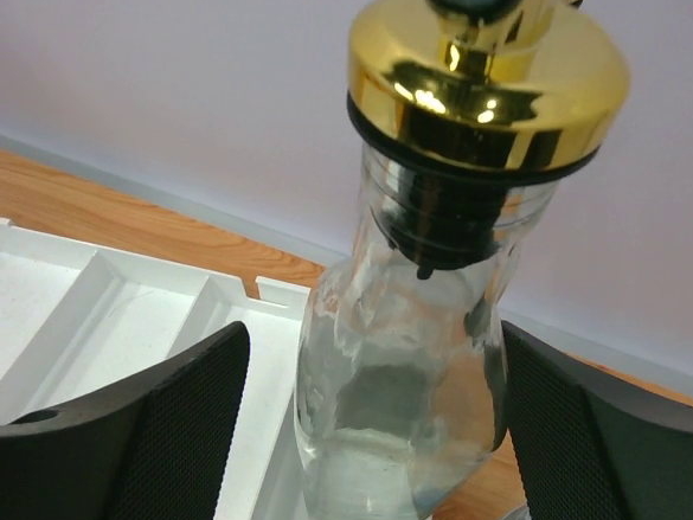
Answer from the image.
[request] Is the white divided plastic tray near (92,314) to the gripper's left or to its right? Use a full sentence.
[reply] Measured against the claw, the white divided plastic tray lies left.
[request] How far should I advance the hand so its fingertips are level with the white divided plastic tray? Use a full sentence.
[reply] The axial distance from the jaws to the white divided plastic tray is 10.2 centimetres.
